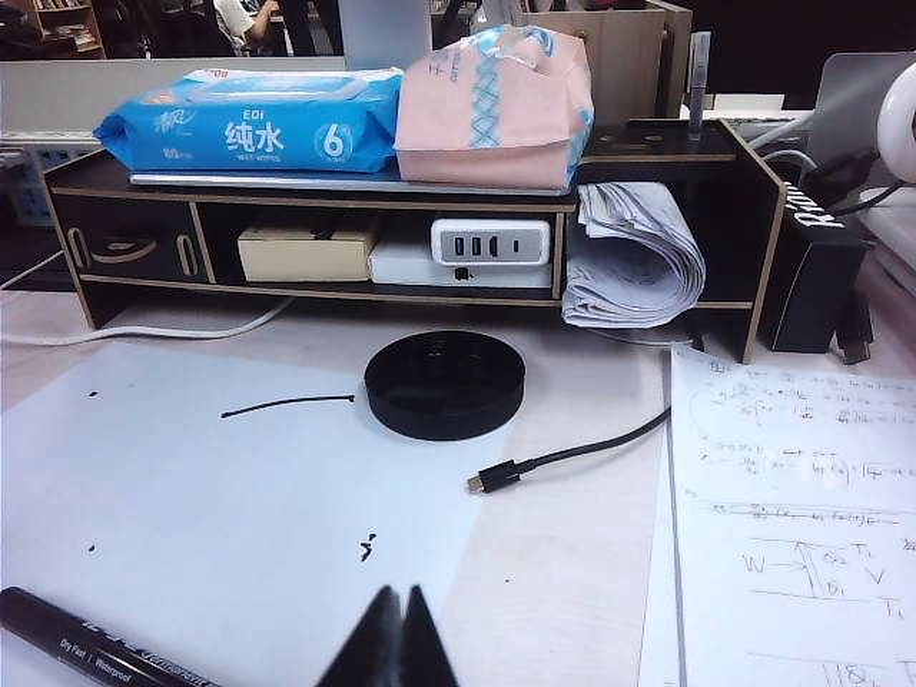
do i go right to grab the marker?
no
Would the gripper still be short of the black round disc after advancing 50 centimeters in the direction it points?
no
What is the up/down distance the TCP must travel in the tool frame to align with the marker?
down 14.5 centimeters
